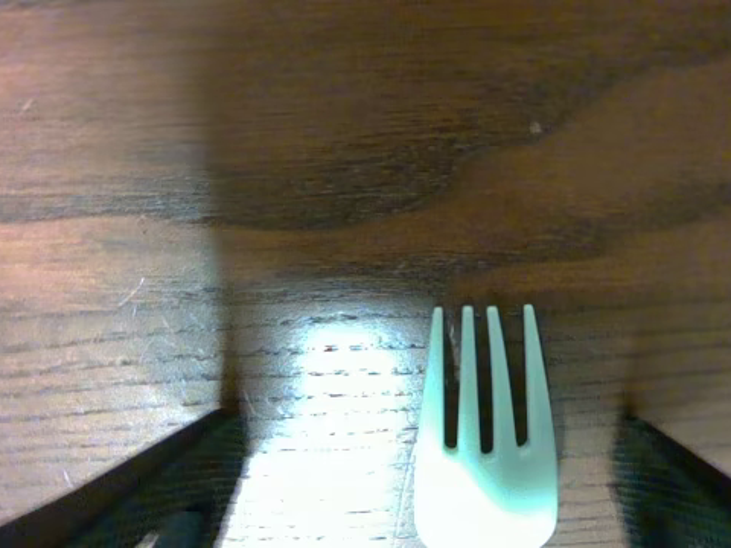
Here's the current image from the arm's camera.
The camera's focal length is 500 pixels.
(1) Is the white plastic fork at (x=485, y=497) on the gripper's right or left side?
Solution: Easy: right.
